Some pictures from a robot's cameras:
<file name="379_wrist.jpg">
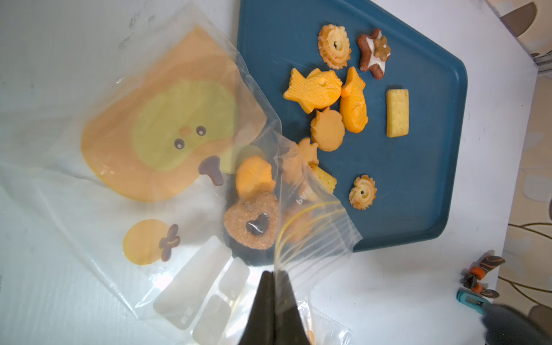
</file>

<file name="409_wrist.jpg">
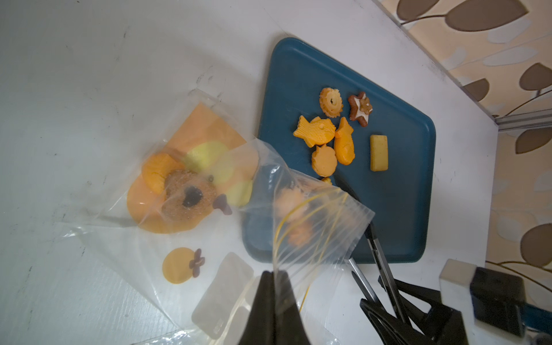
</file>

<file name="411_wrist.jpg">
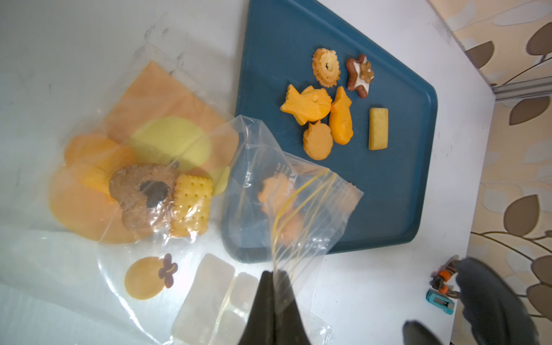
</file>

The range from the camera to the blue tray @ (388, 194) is 32 cm.
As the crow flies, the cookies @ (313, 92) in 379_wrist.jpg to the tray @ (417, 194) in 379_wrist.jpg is 24 cm.
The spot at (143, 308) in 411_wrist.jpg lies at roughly 16 cm from the camera.
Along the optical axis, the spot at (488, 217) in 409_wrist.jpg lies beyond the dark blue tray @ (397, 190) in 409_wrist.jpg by 19 cm.
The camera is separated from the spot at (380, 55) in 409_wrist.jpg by 34 cm.
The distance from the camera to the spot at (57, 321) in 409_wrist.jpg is 16 cm.
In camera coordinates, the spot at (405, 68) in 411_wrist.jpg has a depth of 30 cm.
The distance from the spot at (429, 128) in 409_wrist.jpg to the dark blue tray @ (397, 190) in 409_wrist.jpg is 15 cm.
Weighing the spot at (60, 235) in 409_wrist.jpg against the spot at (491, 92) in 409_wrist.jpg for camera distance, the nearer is the spot at (60, 235) in 409_wrist.jpg.
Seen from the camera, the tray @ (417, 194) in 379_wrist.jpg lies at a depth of 30 cm.
